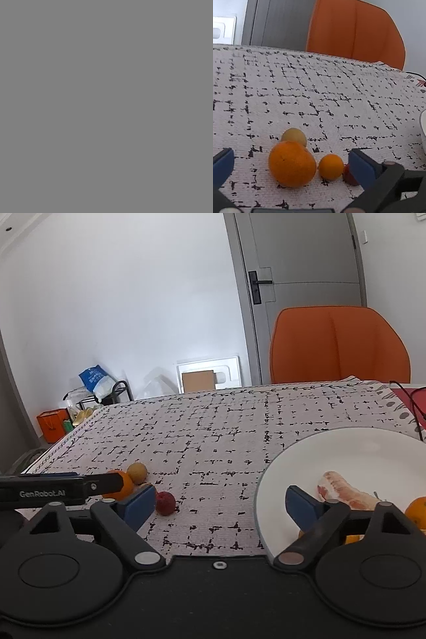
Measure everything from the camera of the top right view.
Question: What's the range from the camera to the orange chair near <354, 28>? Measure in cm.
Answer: 77.8 centimetres

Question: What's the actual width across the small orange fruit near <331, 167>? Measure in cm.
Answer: 2.6 centimetres

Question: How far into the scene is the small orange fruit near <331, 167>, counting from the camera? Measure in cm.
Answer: 18.8 centimetres

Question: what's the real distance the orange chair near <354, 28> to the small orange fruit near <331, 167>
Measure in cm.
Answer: 71.5 centimetres

